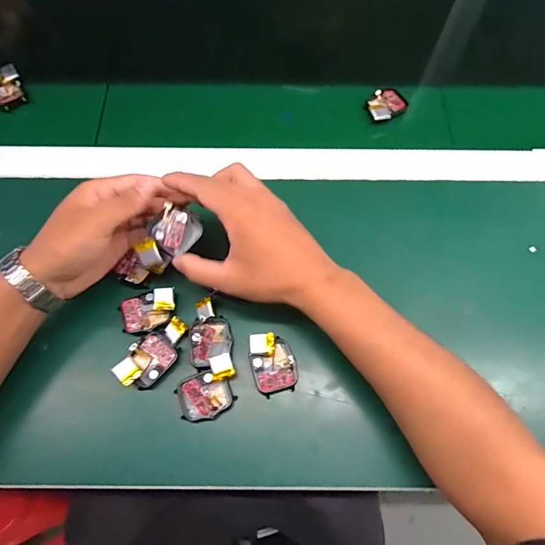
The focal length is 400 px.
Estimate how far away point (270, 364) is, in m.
0.343
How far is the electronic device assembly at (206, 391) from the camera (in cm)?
34.3
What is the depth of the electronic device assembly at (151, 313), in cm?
37.0
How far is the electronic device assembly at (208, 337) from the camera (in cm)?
36.0
